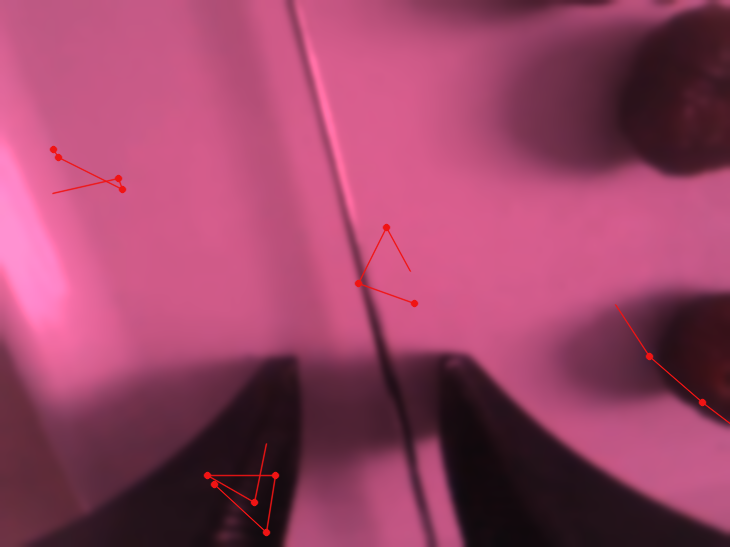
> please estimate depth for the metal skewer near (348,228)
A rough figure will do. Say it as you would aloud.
Eleven centimetres.
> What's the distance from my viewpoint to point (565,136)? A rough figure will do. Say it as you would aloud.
Eleven centimetres.
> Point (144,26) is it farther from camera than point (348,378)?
No.
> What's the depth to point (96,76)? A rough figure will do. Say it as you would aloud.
Ten centimetres.
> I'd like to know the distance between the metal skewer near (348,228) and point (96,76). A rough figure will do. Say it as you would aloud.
Five centimetres.
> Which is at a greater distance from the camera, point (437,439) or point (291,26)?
Point (437,439).
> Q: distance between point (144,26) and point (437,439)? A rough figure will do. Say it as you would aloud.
Ten centimetres.
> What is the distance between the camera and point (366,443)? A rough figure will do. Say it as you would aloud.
Thirteen centimetres.
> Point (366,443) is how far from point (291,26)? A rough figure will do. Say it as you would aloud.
Nine centimetres.
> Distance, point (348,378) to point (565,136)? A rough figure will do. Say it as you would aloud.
Seven centimetres.
